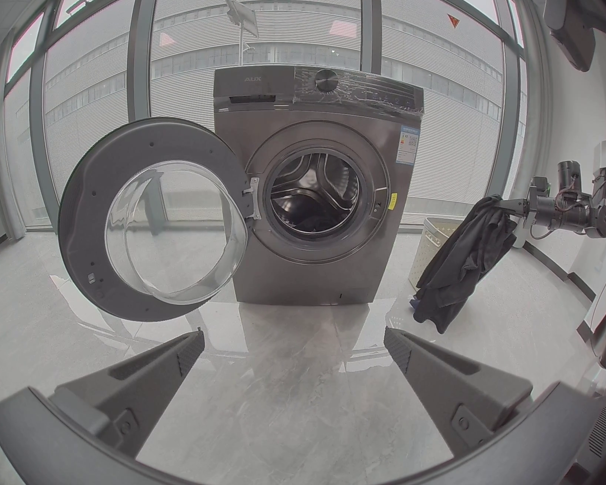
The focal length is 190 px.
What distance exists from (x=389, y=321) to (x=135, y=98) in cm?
186.0

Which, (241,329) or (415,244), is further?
(415,244)

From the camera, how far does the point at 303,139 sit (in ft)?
1.575

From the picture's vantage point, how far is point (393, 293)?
89.9 cm

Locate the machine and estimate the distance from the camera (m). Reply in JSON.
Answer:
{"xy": [319, 181], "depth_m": 0.818}

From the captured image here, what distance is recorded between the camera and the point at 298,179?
2.605 ft

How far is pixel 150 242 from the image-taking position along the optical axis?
0.980 ft

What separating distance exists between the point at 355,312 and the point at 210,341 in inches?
23.20

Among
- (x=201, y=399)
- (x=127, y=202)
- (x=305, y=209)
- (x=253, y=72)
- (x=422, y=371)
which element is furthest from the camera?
(x=305, y=209)

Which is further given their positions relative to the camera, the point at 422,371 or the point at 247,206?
the point at 247,206

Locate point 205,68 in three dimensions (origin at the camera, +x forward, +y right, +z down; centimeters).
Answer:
(85.3, -60.0, -110.7)

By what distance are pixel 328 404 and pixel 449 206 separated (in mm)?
1834

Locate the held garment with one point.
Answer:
(465, 259)

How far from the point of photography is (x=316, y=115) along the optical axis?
0.440 metres

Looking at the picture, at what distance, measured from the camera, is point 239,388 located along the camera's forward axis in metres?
0.487

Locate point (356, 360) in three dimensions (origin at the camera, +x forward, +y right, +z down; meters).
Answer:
(0.600, 0.191, 0.410)

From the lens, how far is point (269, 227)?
603mm

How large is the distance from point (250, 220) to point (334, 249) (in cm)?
29.7

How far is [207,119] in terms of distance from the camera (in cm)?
102.5
